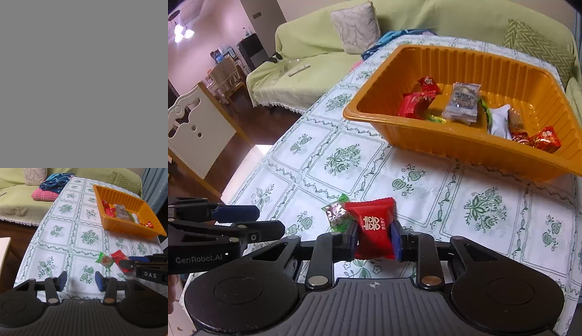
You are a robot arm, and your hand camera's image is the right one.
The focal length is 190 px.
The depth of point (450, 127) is 6 inches.
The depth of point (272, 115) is 76 inches.
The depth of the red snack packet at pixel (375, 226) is 5 inches.
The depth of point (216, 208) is 6 inches.
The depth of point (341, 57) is 53 inches.
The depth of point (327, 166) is 9 inches.
